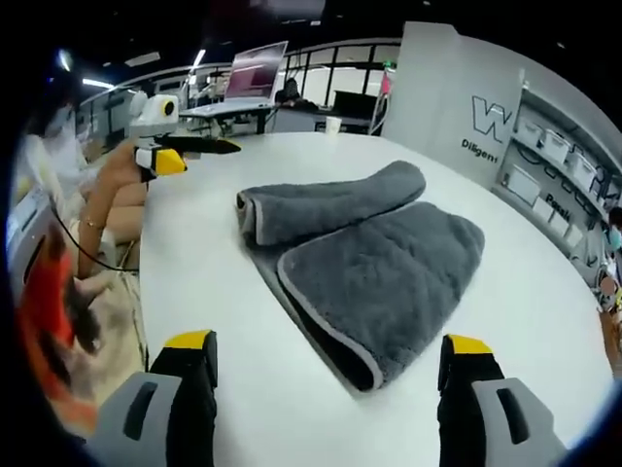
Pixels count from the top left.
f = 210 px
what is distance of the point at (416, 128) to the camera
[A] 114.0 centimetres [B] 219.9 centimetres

B

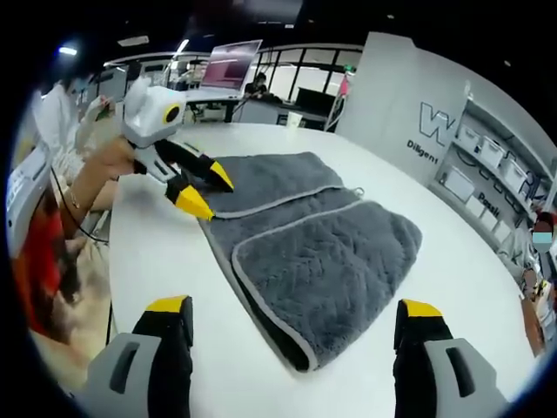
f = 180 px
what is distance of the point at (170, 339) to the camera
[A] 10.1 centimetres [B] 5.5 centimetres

B

